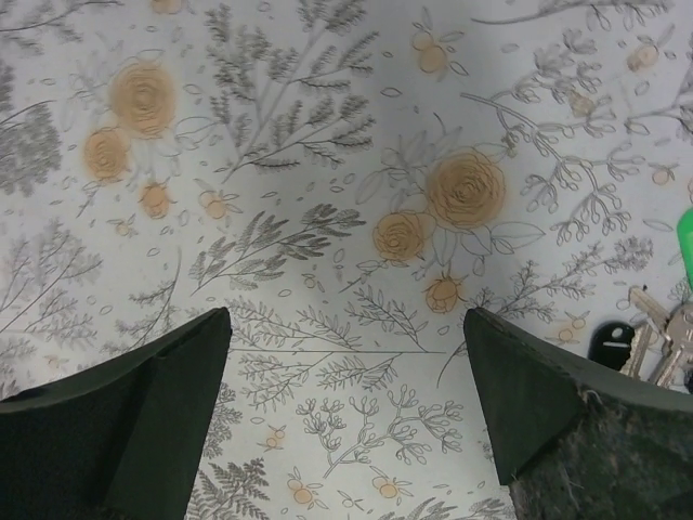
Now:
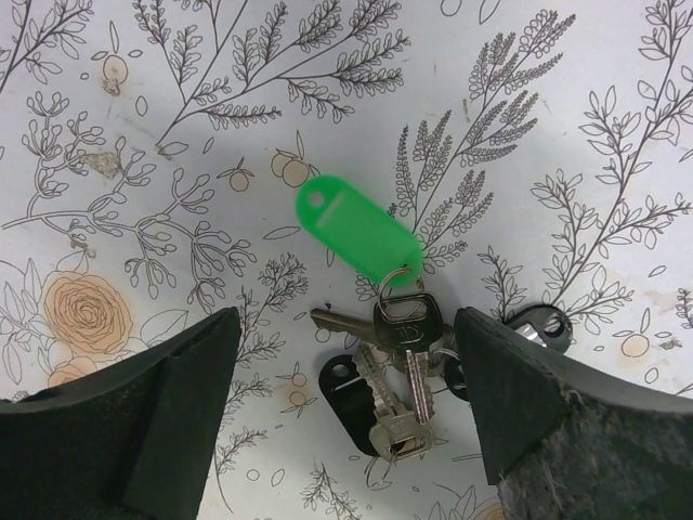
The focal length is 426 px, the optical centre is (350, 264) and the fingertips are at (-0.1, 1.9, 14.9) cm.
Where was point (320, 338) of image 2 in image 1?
[619, 305]
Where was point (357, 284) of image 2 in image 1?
[676, 286]
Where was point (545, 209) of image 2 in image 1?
out of view
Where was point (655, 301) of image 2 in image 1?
out of view
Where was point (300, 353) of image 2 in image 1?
[596, 307]
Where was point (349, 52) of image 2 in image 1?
out of view
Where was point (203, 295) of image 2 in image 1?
[566, 230]
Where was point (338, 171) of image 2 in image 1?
out of view
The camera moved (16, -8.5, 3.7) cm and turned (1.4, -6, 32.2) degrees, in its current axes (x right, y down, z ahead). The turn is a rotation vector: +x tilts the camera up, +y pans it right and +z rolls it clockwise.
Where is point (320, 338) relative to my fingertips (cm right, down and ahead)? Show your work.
Same point in image 1: (619, 305)
Lens distortion: small
Without the rotation = (619, 305) rotated by (-1.4, 6, -32.2) degrees = (665, 145)
Disparity in x = 665 - 320 = 345 px
Pixels from centre = 665 - 350 = 315 px
Depth = (focal length · move right - pixels from centre · move ahead) / disparity = (426 · 16 - 315 · 3.7) / 345 = (6816 - 1165.5) / 345 = 5650.5 / 345 = 16.4 cm
Right of the camera = (x - centre x) · depth / focal length = (320 - 350) · 16.4 / 426 = -1.2 cm
Down from the camera = (y - centre y) · depth / focal length = (338 - 264) · 16.4 / 426 = 2.8 cm
From the fingertips = (right, down, depth) - fingertips = (-1.2, 2.8, 16.4) - (-0.1, 1.9, 14.9) = (-1.1, 0.9, 1.5) cm
Would closing now pinch that exact spot? maybe
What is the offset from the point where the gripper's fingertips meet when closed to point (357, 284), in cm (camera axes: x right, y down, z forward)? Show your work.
Same point in image 1: (676, 286)
Lens distortion: small
Without the rotation = (676, 286) rotated by (-1.4, 6, -32.2) degrees = (709, 93)
Disparity in x = 709 - 357 = 352 px
Pixels from centre = 709 - 350 = 359 px
Depth = (focal length · move right - pixels from centre · move ahead) / disparity = (426 · 16 - 359 · 3.7) / 352 = (6816 - 1328.3) / 352 = 5487.7 / 352 = 15.6 cm
Right of the camera = (x - centre x) · depth / focal length = (357 - 350) · 15.6 / 426 = 0.3 cm
Down from the camera = (y - centre y) · depth / focal length = (284 - 264) · 15.6 / 426 = 0.7 cm
From the fingertips = (right, down, depth) - fingertips = (0.3, 0.7, 15.6) - (-0.1, 1.9, 14.9) = (0.4, -1.2, 0.7) cm
Would closing now pinch that exact spot? maybe
